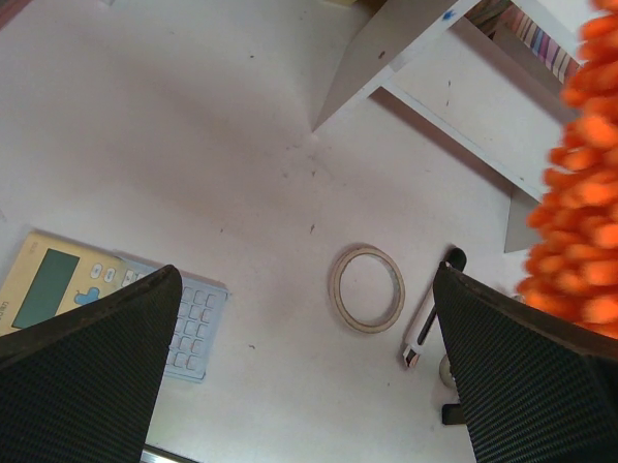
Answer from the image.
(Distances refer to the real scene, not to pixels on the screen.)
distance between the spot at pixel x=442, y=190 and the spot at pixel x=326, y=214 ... 19 centimetres.
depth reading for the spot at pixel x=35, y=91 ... 34 centimetres.
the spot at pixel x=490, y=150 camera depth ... 40 centimetres.
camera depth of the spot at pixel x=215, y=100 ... 41 centimetres.
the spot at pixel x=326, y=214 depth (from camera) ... 44 centimetres.
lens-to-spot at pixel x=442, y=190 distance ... 53 centimetres.
